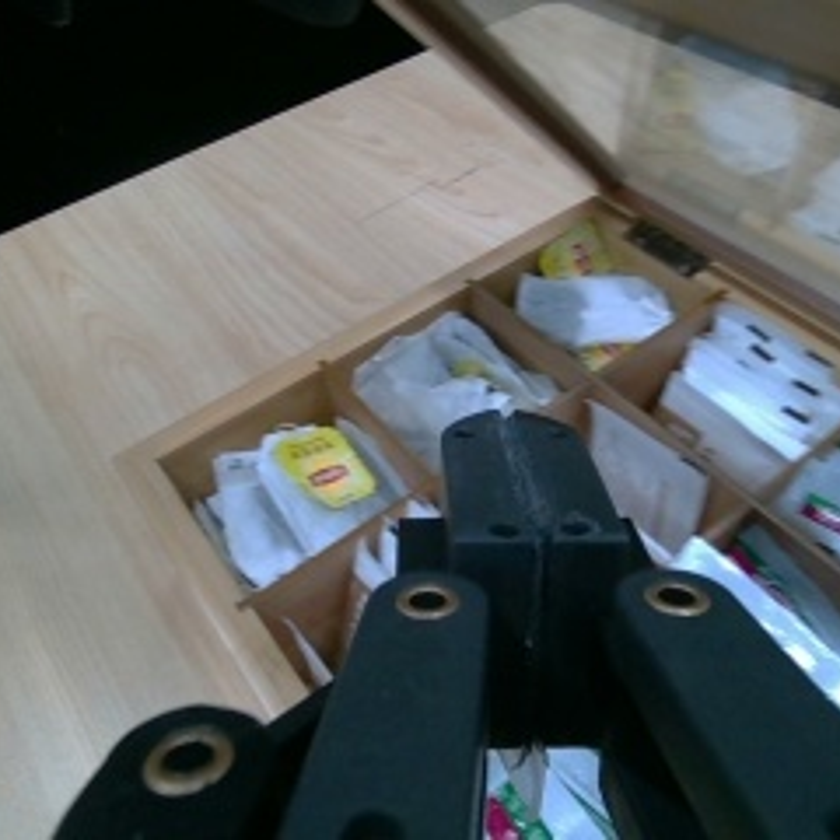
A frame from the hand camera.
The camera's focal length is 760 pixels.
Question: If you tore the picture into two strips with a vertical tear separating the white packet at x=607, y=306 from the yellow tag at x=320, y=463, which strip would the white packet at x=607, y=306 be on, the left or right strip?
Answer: right

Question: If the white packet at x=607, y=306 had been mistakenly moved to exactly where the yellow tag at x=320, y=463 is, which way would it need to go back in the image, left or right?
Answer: right

